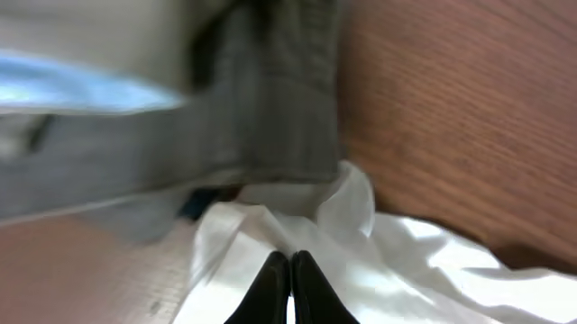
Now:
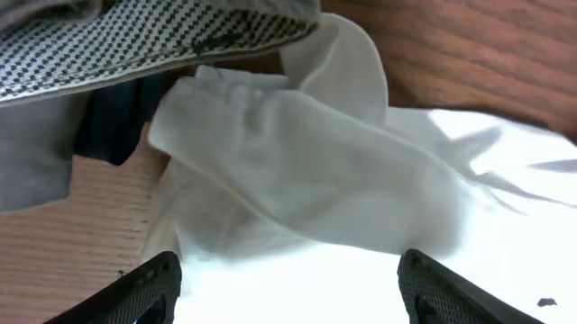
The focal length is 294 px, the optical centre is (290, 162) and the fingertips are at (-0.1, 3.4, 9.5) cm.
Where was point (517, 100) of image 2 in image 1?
[460, 219]
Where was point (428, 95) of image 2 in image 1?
[401, 206]
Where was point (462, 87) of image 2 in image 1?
[424, 204]
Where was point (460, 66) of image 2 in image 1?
[422, 189]
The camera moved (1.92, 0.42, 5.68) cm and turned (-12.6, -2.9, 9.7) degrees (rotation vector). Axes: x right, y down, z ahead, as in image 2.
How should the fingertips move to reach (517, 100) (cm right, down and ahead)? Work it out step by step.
Match in image 1: (460, 219)
Lens distortion: small
Corrected for the turn = (460, 219) rotated by (12.6, 2.9, -9.7) degrees = (481, 123)
Parallax in x = 481 − 517 = -36 px
Pixels from centre = 481 − 290 = 191 px
Depth = (focal length × move right − pixels from centre × move ahead) / parallax = (294 × 1.92 − 191 × 5.68) / (-36) = (564.48 − 1084.88) / (-36) = -520.4 / (-36) = 14.5 cm
Right of the camera ≈ 11.4 cm
Down from the camera ≈ -3.1 cm
From the fingertips = (right, down, depth) − fingertips = (11.4, -3.1, 14.5) − (-0.1, 3.4, 9.5) = (11.5, -6.5, 5.0) cm
Between the fingers? no
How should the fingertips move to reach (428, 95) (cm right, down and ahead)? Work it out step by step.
Match in image 1: (401, 206)
Lens distortion: small
Corrected for the turn = (401, 206) rotated by (12.6, 2.9, -9.7) degrees = (419, 121)
Parallax in y = 121 − 95 = 26 px
Pixels from centre = 121 − 162 = -41 px
Depth = (focal length × move down − pixels from centre × move ahead) / parallax = (294 × 0.42 − (-41) × 5.68) / 26 = (123.48 − (-232.88)) / 26 = 356.36 / 26 = 13.7 cm
Right of the camera = (x − centre x) × depth / focal length = (428 − 290) × 13.7 / 294 = 6.4 cm
Down from the camera = (y − centre y) × depth / focal length = (95 − 162) × 13.7 / 294 = -3.1 cm
From the fingertips = (right, down, depth) − fingertips = (6.4, -3.1, 13.7) − (-0.1, 3.4, 9.5) = (6.5, -6.5, 4.2) cm
Between the fingers? no
